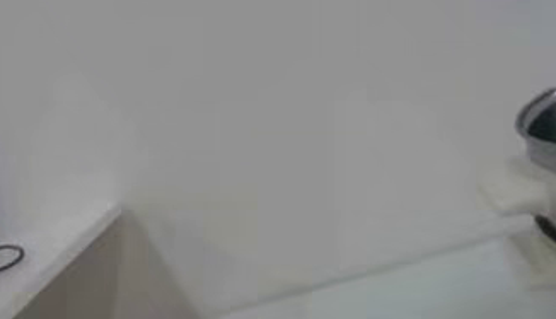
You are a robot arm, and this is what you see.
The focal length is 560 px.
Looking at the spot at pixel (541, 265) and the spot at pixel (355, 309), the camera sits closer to the spot at pixel (541, 265).
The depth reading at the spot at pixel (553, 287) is 37 cm.
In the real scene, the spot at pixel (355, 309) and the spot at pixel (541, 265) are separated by 33 cm, point to point.
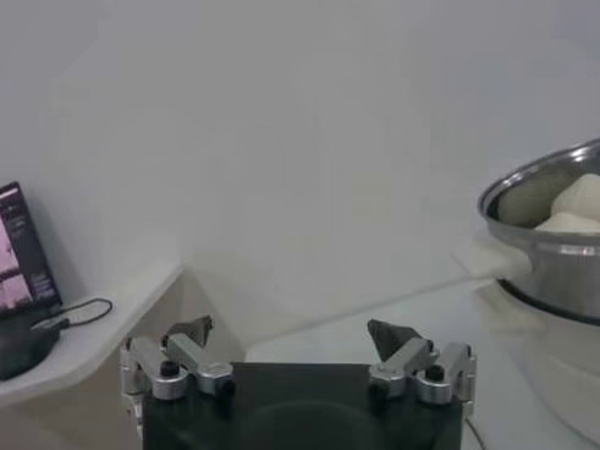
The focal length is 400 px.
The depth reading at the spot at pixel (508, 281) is 39 cm.
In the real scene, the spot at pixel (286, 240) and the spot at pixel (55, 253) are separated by 46 cm, point to point.
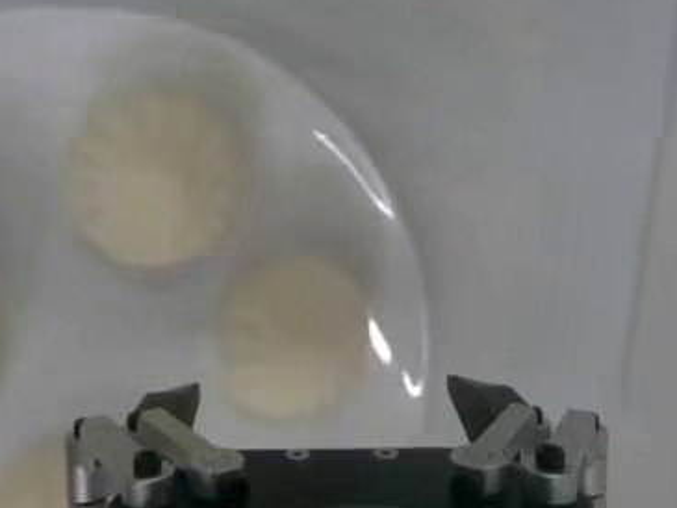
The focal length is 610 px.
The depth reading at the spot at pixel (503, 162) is 39 cm.
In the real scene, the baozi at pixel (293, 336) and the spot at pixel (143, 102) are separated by 14 cm, point to point.
